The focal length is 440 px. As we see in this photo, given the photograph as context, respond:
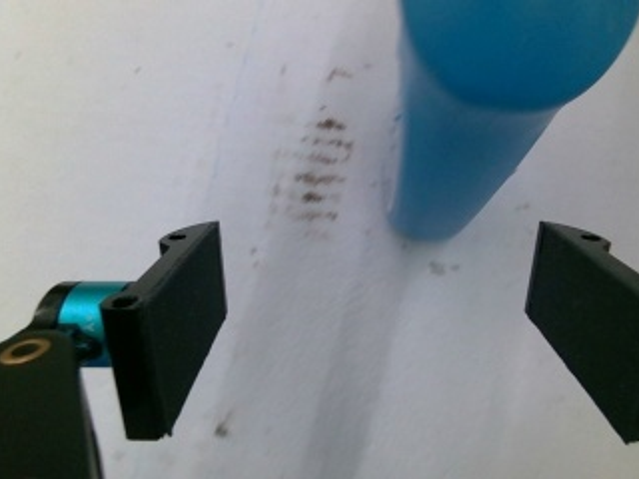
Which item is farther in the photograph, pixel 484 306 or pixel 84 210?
pixel 84 210

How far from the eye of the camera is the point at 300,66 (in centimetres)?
26.5

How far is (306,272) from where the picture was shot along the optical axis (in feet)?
0.793

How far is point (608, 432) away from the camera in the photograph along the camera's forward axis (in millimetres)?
210

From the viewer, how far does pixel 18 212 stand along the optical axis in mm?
269

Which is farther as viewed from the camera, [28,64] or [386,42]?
[28,64]

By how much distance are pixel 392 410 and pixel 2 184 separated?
26.8cm

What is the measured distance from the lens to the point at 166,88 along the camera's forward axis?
0.273m

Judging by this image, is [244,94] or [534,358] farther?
[244,94]

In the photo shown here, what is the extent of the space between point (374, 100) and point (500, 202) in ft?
0.308

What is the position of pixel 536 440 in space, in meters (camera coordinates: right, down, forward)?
(0.110, 0.102, 0.213)

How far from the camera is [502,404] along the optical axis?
0.218m

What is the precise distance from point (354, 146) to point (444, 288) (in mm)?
95

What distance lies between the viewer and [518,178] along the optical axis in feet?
0.779

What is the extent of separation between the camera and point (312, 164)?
0.253 m

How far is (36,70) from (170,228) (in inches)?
5.68

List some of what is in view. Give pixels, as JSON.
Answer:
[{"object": "bottle", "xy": [474, 128]}]

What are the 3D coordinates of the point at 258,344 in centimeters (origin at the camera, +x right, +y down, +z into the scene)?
(-3.3, 5.7, 23.7)
